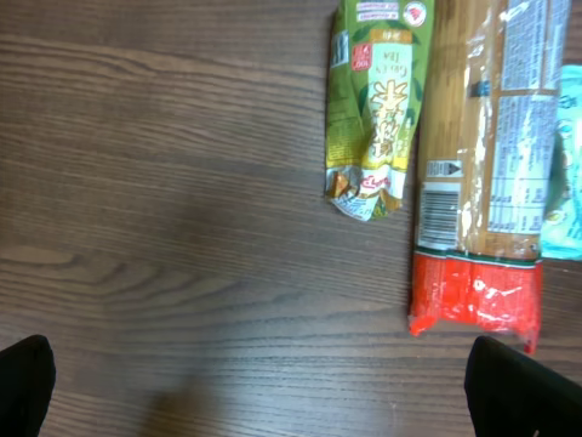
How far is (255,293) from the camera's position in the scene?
306mm

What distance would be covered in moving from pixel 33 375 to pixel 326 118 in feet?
0.781

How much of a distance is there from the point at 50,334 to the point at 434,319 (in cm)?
30.4

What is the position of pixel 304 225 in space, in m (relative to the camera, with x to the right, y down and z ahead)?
(0.010, 0.005, 0.299)

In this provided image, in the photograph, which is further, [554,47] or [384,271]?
[384,271]

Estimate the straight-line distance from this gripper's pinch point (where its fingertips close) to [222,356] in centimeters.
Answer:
23.7

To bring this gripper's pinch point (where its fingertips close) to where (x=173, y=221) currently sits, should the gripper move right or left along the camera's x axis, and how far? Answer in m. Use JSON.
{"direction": "left", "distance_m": 0.081}

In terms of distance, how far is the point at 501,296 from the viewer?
25.7 cm

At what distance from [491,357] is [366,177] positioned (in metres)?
0.176

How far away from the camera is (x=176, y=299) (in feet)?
1.006

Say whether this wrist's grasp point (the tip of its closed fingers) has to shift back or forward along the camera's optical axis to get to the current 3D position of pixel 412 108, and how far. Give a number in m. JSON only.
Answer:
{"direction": "forward", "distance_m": 0.150}

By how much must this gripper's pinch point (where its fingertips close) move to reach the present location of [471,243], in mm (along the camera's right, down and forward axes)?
(123, -18, 164)

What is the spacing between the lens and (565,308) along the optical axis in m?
0.309

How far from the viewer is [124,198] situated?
0.969ft

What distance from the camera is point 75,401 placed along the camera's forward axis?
31.9 centimetres

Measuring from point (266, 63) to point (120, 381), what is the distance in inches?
11.02

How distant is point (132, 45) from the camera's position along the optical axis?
28.0 centimetres

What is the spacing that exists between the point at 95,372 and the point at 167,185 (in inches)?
6.75

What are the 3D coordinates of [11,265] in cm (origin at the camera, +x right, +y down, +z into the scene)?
(-23.1, 3.9, 30.3)

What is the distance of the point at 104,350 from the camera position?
31.3 cm

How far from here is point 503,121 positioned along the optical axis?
0.244 m

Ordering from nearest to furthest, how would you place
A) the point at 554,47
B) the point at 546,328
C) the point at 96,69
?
1. the point at 554,47
2. the point at 96,69
3. the point at 546,328

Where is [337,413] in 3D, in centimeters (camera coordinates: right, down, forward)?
(3.7, 15.7, 32.1)

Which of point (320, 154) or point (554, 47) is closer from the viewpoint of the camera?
point (554, 47)

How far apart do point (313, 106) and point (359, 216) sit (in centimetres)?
8.6

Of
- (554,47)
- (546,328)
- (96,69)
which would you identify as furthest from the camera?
(546,328)

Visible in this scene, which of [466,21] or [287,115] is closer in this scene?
[466,21]
